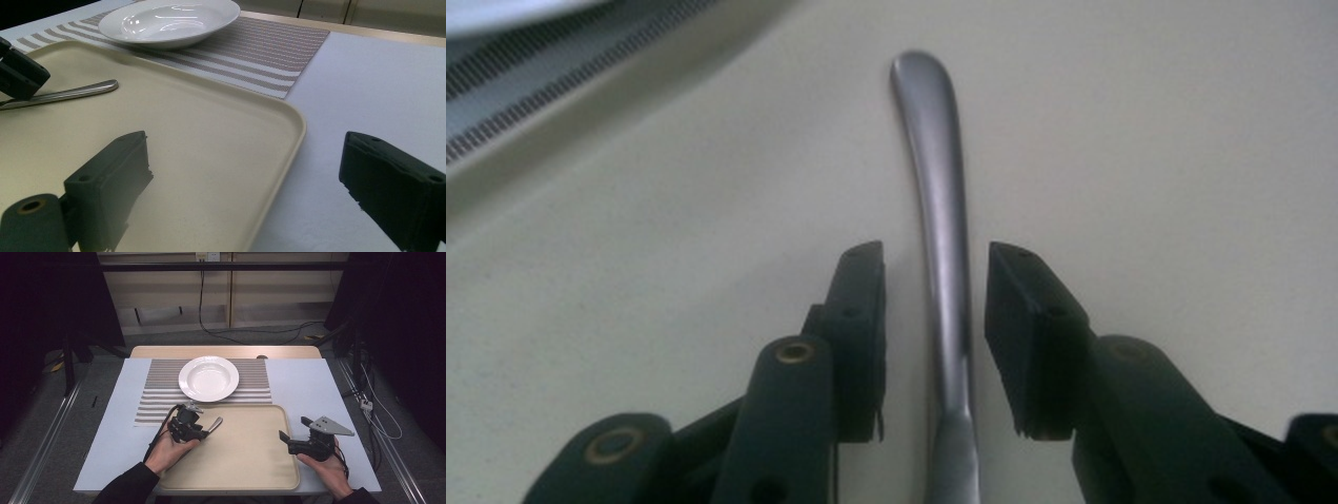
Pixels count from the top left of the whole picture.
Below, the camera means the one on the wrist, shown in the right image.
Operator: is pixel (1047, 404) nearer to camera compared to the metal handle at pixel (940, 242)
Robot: yep
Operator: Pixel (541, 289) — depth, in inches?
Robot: 4.5
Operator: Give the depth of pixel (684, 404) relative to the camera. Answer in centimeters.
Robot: 11.2
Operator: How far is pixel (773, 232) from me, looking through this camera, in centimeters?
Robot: 12.6
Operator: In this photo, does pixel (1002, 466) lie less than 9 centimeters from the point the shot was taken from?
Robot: nope
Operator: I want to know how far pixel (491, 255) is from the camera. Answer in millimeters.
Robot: 114
